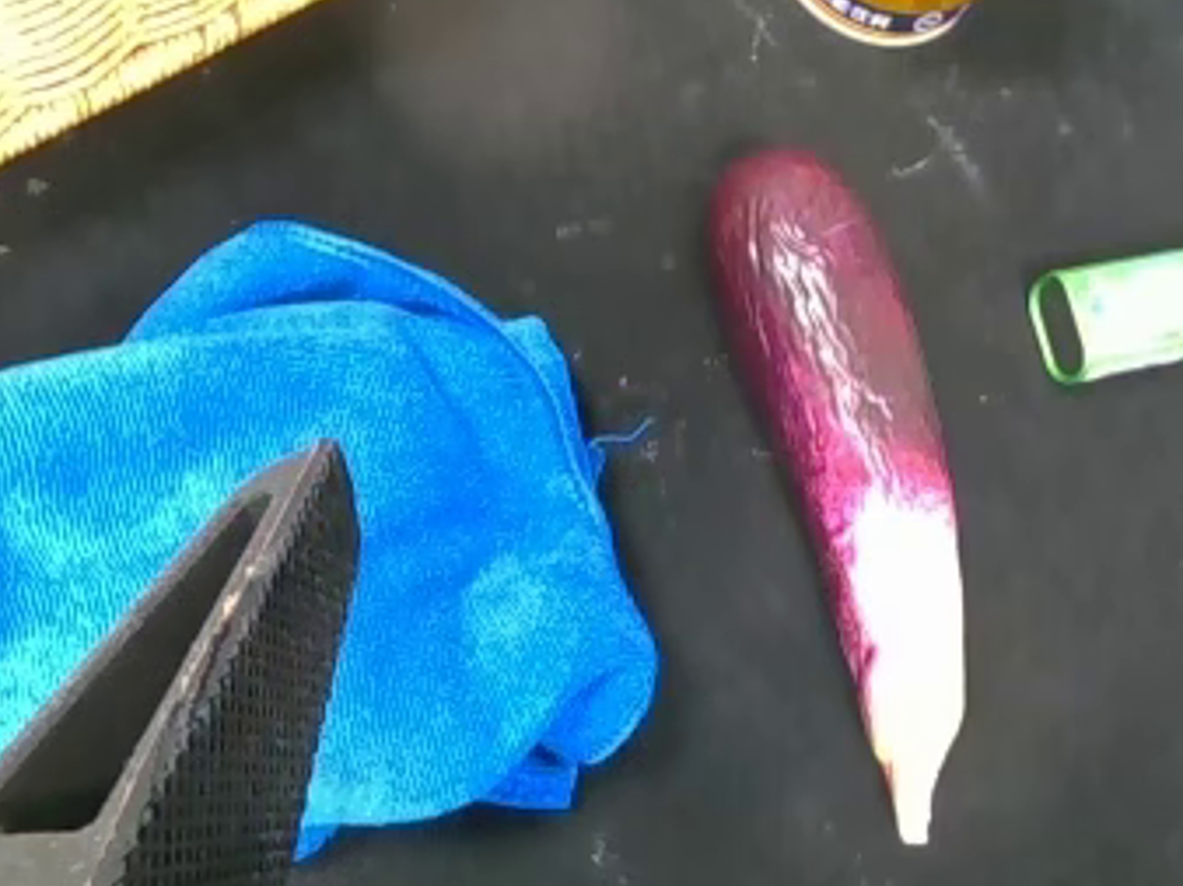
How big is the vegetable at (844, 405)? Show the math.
Physical span ≈ 14.9 cm
Edge pixels: (762, 156), (954, 734)
Apparent span = √((954 - 762)² + (734 - 156)²) = 609 px
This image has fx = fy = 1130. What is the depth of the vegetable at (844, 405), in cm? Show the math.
Distance from the camera = focal length · physical span / apparent span = 1130 · 14.9 / 609 = 27.6 cm
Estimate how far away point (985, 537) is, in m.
0.304
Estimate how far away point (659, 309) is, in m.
0.296
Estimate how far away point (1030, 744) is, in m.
0.295
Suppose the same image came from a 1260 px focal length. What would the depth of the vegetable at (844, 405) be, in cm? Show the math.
Distance from the camera = focal length · physical span / apparent span = 1260 · 14.9 / 609 = 30.8 cm
